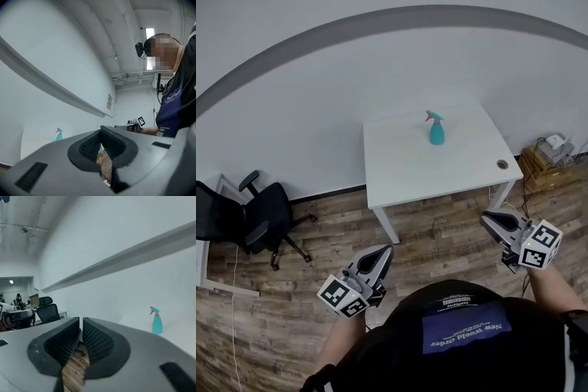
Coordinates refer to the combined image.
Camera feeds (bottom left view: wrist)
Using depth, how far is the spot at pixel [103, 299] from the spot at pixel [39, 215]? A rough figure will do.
2188 mm
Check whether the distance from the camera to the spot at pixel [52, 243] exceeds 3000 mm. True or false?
false
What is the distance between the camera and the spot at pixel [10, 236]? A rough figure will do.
1102 mm
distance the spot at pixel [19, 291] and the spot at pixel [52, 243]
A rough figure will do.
4595 mm
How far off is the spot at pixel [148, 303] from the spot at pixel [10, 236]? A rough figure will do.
3405 mm
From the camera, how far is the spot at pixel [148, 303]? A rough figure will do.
799 mm
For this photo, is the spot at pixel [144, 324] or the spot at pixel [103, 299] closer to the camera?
the spot at pixel [144, 324]
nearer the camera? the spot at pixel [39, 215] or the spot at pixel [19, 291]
the spot at pixel [39, 215]
